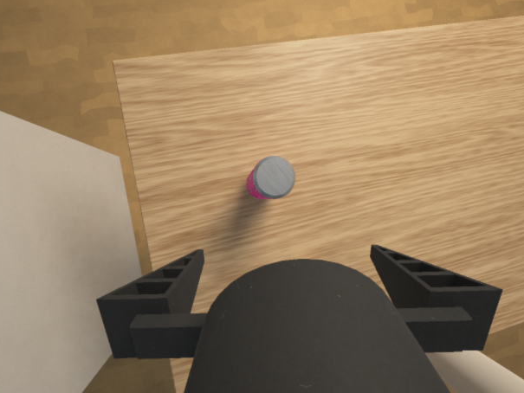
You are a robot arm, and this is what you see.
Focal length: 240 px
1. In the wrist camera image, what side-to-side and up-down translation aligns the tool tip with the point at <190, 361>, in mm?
left 134 and down 308
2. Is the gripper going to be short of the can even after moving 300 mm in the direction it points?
no
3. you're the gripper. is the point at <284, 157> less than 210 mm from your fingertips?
no
